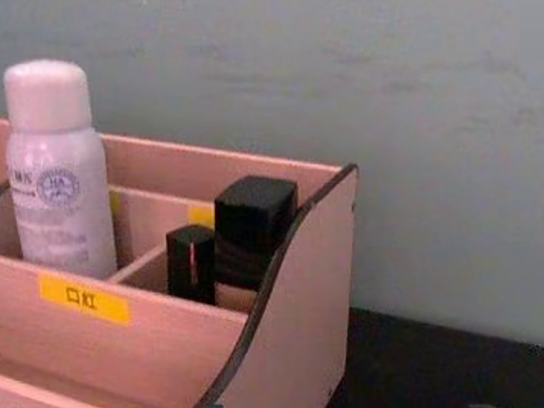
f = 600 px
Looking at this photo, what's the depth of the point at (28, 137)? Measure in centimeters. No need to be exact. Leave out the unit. 28
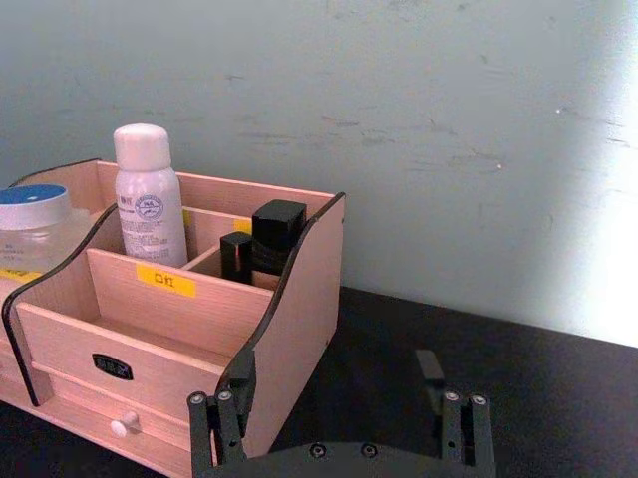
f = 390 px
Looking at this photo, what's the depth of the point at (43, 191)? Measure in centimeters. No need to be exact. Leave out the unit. 30
